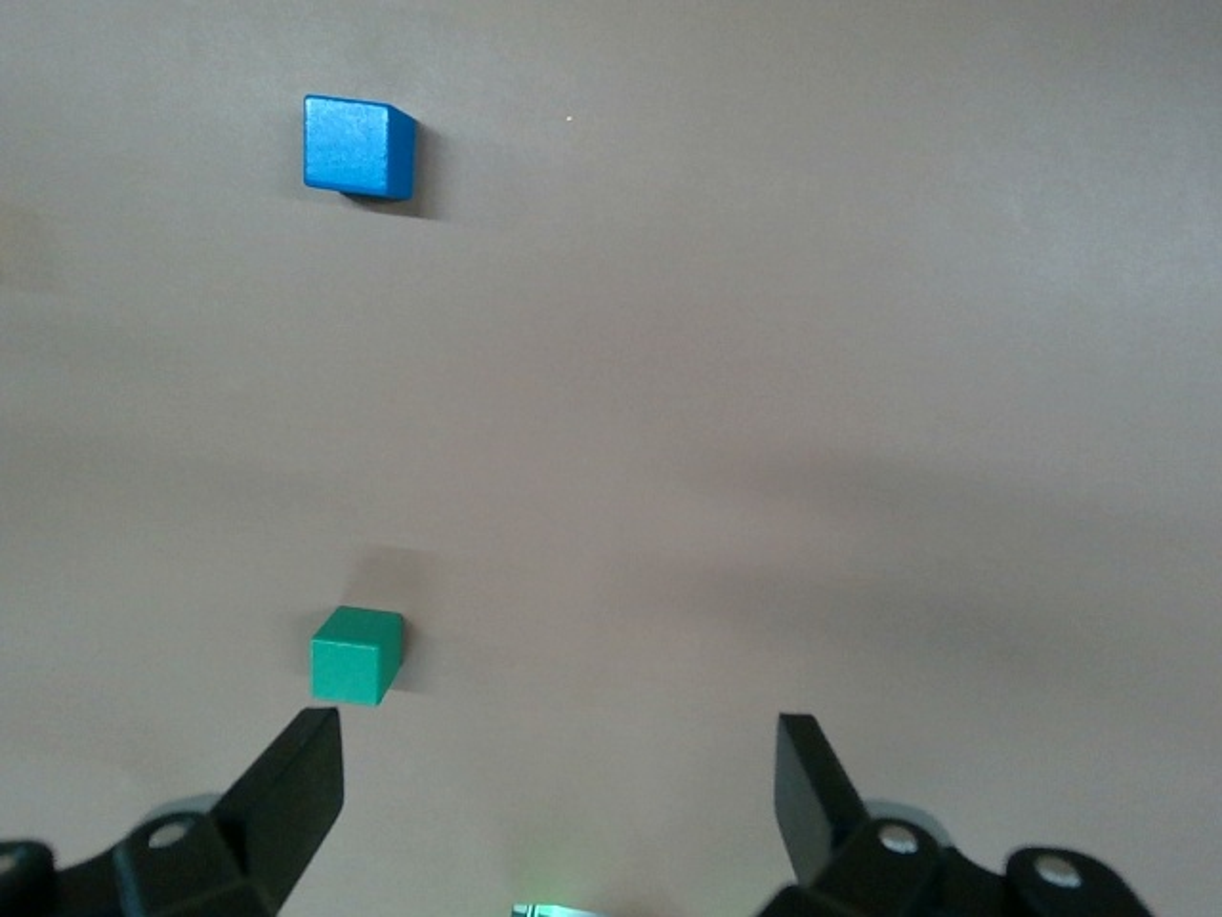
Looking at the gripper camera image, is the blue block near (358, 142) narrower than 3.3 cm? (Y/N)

N

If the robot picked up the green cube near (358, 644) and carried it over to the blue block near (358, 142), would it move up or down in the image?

up

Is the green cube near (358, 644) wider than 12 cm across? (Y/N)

N

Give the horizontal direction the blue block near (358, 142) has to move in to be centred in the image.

right

